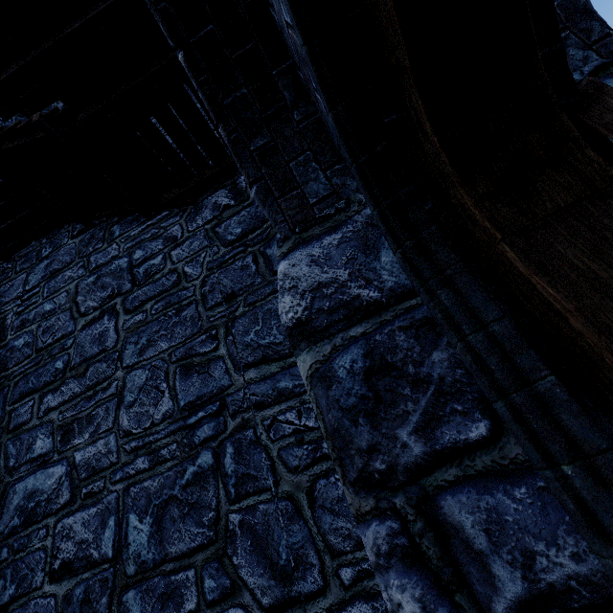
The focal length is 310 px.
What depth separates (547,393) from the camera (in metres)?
0.77

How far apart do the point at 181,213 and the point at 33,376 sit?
3238 millimetres

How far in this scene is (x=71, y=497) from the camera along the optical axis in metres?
3.43

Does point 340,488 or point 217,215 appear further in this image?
point 217,215

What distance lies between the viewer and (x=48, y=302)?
16.7ft

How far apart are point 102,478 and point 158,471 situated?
0.76 m

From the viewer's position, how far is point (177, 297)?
4.17 m

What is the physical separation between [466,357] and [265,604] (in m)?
2.83

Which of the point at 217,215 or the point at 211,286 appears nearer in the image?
the point at 211,286

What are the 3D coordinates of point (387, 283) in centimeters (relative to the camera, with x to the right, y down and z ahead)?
(39, -11, 149)

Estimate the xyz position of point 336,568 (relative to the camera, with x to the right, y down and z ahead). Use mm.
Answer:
(236, 2050, 2398)

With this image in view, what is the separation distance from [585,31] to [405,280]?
174 cm

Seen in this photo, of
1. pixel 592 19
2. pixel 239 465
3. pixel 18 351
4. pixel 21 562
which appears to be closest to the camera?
pixel 592 19

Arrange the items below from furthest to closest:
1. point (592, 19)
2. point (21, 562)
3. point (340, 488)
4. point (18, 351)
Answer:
point (18, 351) > point (21, 562) > point (340, 488) > point (592, 19)

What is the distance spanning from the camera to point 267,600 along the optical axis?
8.07 ft

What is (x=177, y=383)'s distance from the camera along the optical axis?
3596mm

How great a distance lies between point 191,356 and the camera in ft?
12.1

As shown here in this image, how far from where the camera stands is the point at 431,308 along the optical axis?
1025mm

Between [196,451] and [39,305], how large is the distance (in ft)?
13.7

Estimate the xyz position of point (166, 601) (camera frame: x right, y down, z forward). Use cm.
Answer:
(-123, 259, 270)

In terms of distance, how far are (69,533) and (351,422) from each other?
387cm

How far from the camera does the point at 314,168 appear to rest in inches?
74.3

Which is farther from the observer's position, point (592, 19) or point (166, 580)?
point (166, 580)
